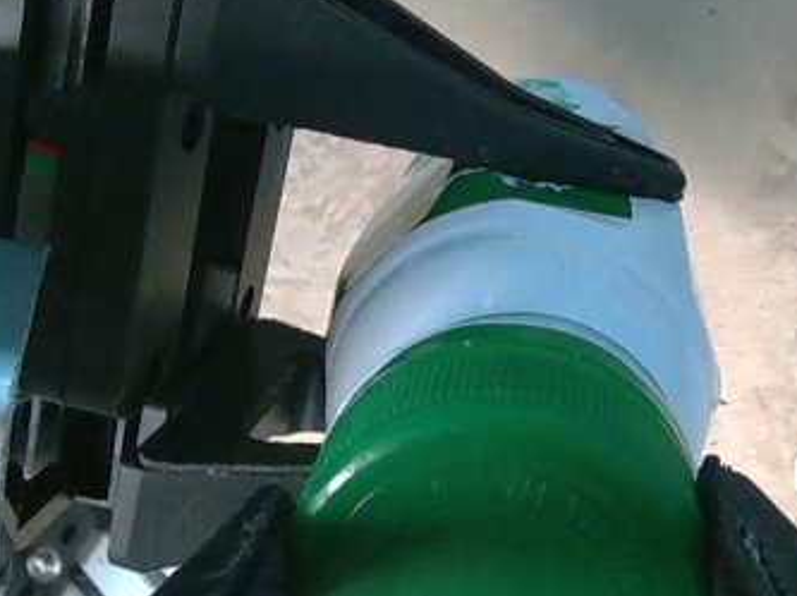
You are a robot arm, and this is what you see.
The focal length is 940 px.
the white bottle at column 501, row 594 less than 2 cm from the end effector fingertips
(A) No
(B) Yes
B
